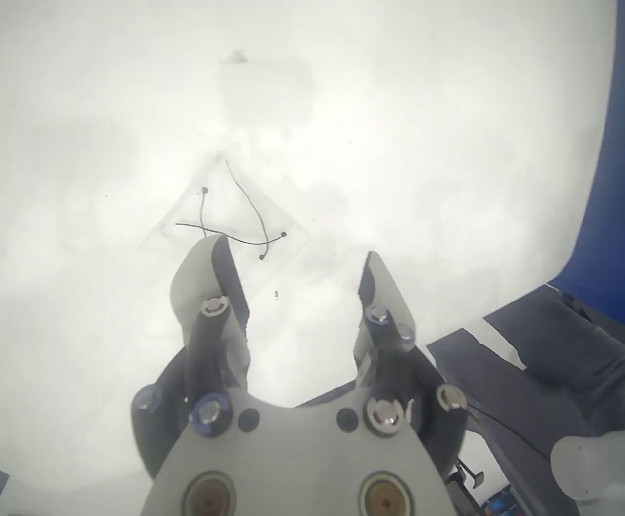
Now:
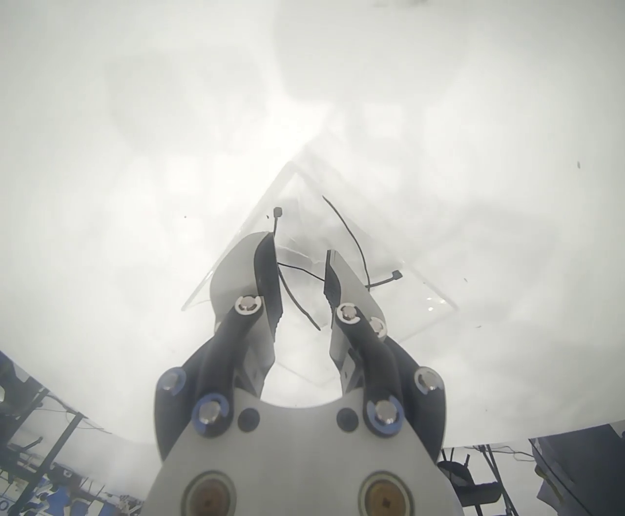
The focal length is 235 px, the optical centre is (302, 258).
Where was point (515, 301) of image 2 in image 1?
[363, 240]
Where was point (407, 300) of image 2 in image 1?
[299, 249]
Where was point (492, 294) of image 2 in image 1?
[348, 237]
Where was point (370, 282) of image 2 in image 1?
[268, 240]
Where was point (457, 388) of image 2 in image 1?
[353, 320]
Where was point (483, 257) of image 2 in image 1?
[335, 212]
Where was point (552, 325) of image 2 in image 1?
[392, 256]
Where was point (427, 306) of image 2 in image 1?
[312, 252]
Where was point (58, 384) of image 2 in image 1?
out of view
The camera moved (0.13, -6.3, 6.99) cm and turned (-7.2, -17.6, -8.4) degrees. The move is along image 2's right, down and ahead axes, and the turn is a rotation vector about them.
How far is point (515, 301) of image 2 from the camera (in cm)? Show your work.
In image 1: (363, 240)
Lens distortion: too large to triangulate
Depth ≈ 15.1 cm
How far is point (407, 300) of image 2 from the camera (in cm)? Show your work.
In image 1: (299, 249)
Lens distortion: small
Without the rotation = (299, 249) rotated by (7.2, 17.6, 8.4) degrees = (377, 223)
Disparity in y = 223 - 300 = -77 px
Pixels from centre = 223 - 258 = -35 px
Depth = (focal length × move down - pixels from centre × move ahead) / disparity = (235 × (-6.3) - (-35) × 6.99) / (-77) = (-1480.5 - (-244.65)) / (-77) = -1235.85 / (-77) = 16.0 cm
